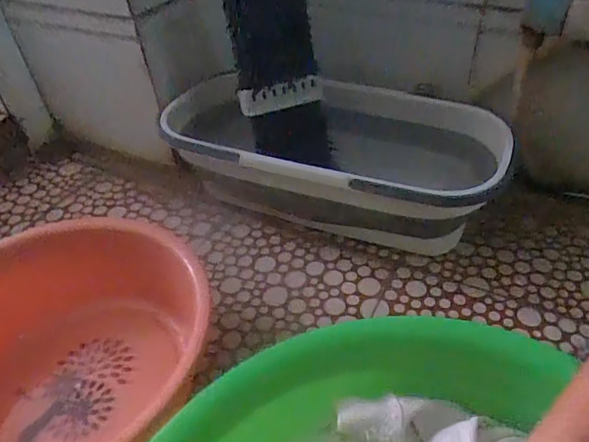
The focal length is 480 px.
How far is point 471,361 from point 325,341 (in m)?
0.135

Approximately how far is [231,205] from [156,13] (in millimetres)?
315

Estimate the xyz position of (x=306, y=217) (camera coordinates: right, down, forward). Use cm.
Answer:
(2.1, -0.6, 75.4)

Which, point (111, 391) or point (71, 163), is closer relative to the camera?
point (111, 391)

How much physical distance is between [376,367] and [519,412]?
5.16 inches

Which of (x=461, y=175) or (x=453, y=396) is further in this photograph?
(x=461, y=175)

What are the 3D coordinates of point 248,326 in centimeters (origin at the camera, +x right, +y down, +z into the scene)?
(-6.2, 14.6, 66.3)

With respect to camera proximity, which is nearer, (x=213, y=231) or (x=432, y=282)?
(x=432, y=282)

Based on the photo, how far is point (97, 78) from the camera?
893mm

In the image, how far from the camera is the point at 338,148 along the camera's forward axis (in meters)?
0.853

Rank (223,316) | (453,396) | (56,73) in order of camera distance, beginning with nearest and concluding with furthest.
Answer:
1. (453,396)
2. (223,316)
3. (56,73)

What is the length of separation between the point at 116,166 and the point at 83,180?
0.219ft

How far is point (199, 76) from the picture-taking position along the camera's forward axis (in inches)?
30.79

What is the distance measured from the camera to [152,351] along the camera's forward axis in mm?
630

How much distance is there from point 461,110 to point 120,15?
0.547 meters

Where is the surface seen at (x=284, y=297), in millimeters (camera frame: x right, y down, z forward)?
(-14, 110, 696)

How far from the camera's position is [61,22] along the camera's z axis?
0.839 m

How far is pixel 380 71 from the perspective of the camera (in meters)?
0.676

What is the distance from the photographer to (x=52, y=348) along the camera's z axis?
25.46 inches

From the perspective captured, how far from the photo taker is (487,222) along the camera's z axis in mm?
769

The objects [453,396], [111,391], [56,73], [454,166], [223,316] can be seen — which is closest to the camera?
[453,396]

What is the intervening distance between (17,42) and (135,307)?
22.95 inches

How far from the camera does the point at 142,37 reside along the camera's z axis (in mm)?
768
